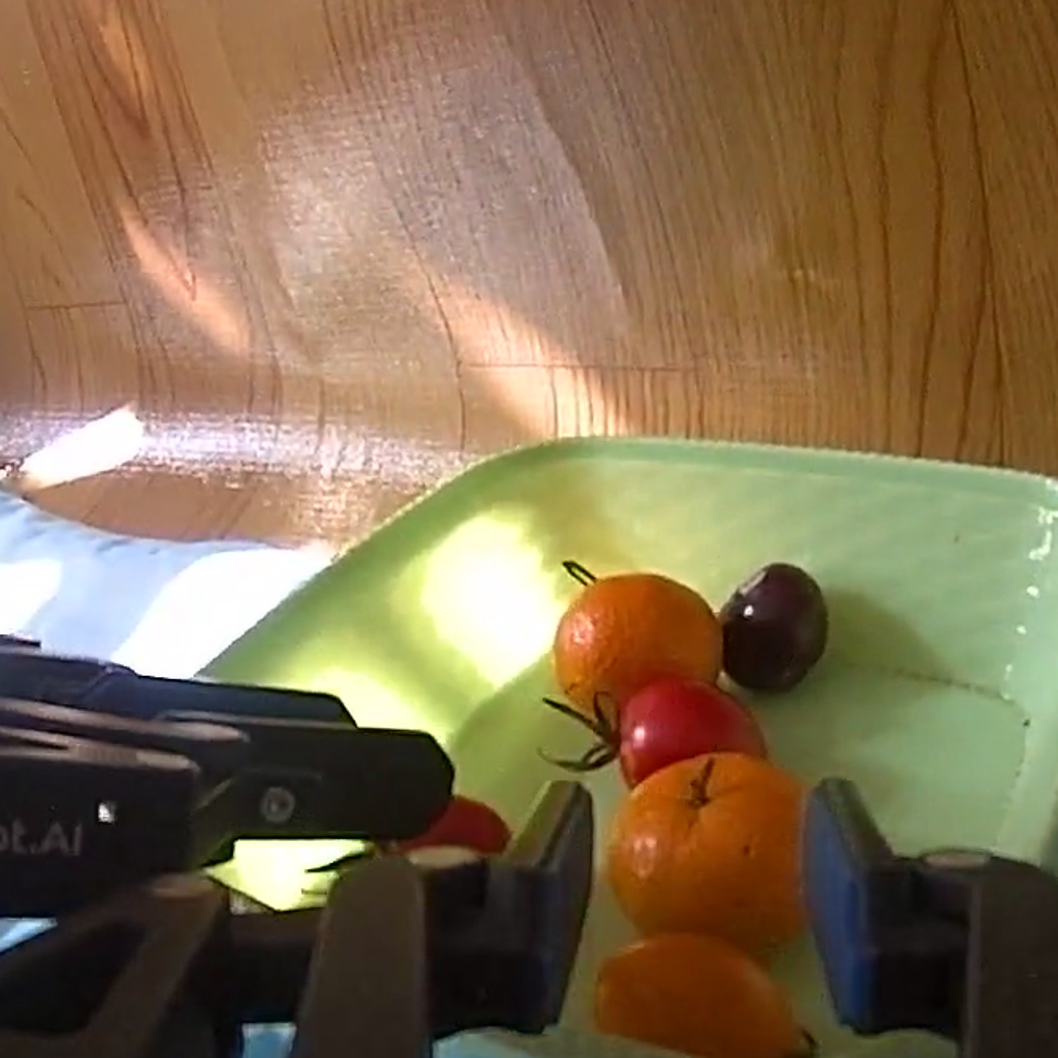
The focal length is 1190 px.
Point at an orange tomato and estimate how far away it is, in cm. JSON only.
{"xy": [706, 831], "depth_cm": 20.1}
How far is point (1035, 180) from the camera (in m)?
0.264
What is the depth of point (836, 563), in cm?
28.9
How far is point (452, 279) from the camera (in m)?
0.363
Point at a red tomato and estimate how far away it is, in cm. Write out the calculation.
Pixel: (671, 717)
Edges: (619, 737), (748, 710)
Apparent size = √((748 - 619)² + (737 - 710)²) = 132 px
True size ≈ 2.7 cm
Distance from the camera = focal length · true size / apparent size = 1190 · 2.7 / 132 = 24.3 cm
